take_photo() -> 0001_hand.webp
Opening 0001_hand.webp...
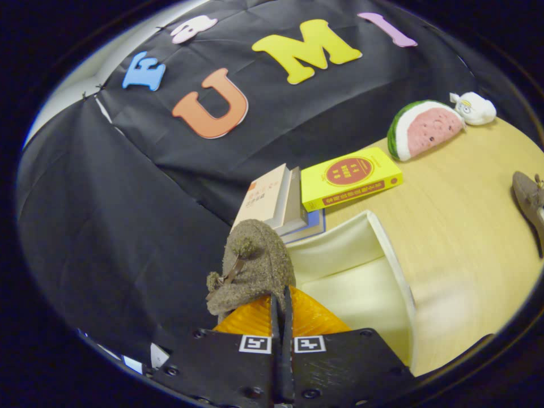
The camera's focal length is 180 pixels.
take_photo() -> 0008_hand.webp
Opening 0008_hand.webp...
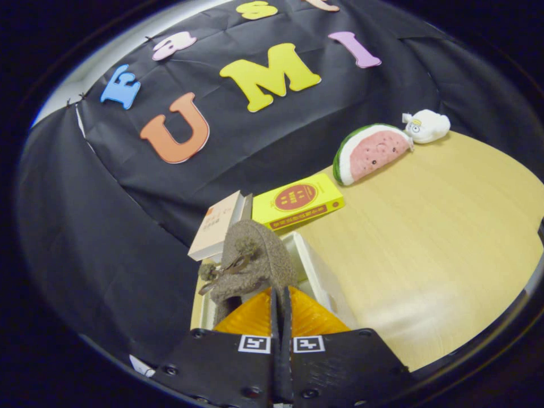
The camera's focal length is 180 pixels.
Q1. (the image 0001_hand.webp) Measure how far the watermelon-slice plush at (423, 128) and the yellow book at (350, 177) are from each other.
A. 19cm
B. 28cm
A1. B

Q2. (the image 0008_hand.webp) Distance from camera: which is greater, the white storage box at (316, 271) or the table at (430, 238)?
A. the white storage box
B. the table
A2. B

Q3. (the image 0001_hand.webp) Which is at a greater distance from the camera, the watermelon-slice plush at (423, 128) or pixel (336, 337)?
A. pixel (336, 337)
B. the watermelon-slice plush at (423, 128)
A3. B

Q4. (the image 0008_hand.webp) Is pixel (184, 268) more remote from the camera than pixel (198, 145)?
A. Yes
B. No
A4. A

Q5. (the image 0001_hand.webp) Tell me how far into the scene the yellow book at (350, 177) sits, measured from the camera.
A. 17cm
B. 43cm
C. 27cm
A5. B

